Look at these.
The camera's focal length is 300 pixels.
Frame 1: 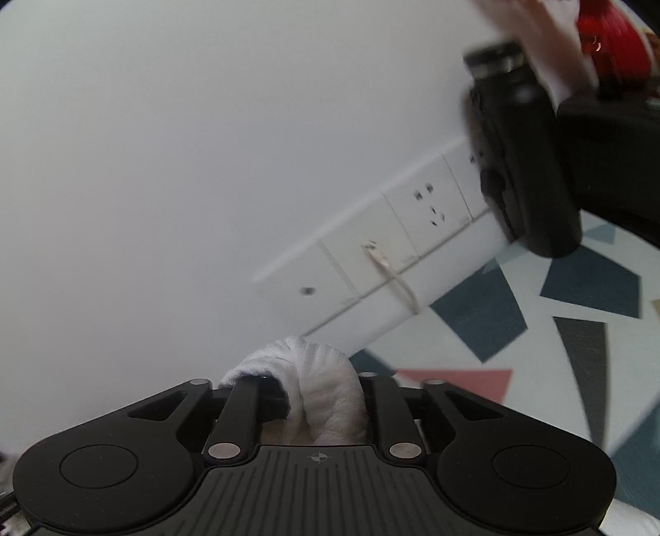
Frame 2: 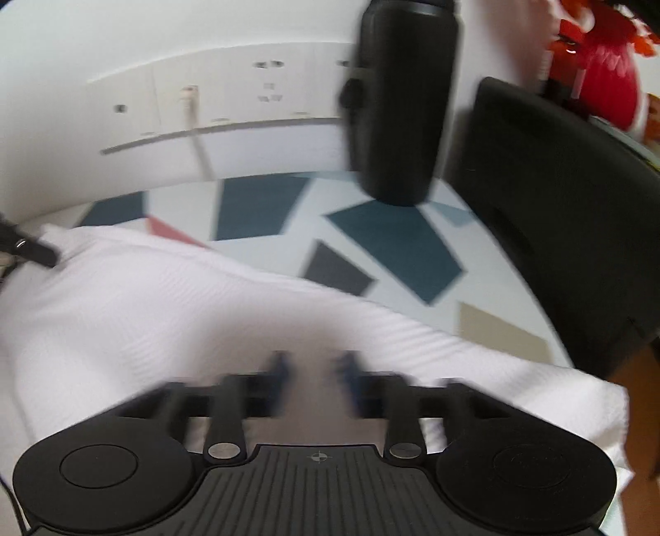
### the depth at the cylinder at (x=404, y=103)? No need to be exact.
23 centimeters.

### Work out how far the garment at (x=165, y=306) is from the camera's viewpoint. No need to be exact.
19 centimeters.

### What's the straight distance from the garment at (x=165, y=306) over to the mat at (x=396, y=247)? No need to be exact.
19 centimeters.

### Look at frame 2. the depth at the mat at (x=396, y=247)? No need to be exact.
25 centimeters.

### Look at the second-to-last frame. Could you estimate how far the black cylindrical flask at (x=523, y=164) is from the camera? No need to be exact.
24 centimeters.

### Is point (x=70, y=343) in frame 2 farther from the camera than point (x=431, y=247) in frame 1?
Nope.

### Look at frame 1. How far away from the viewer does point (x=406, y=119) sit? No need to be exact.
28 centimeters.

